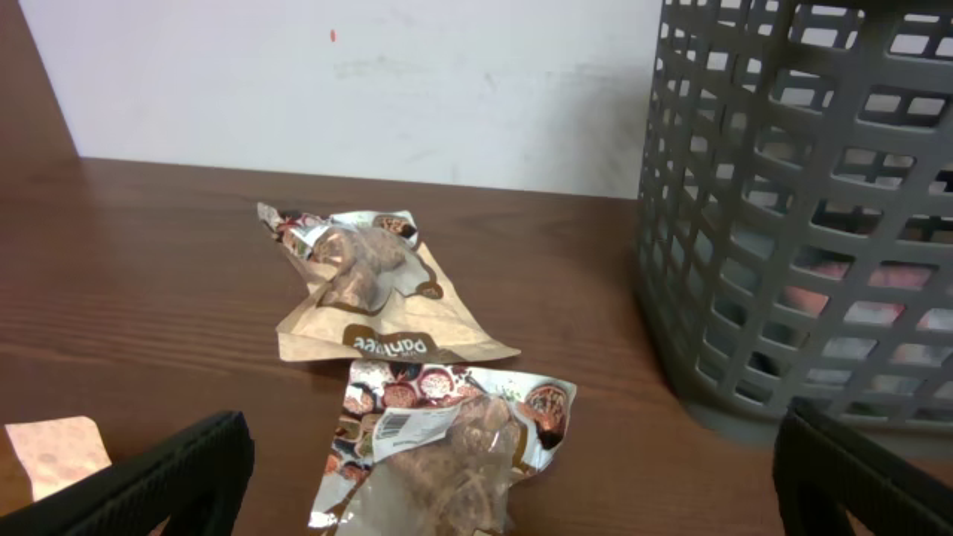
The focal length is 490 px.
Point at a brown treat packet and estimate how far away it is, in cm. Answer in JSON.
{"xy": [451, 431], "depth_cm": 24.7}
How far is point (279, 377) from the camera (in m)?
0.326
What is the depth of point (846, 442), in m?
0.070
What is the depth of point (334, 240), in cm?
38.7
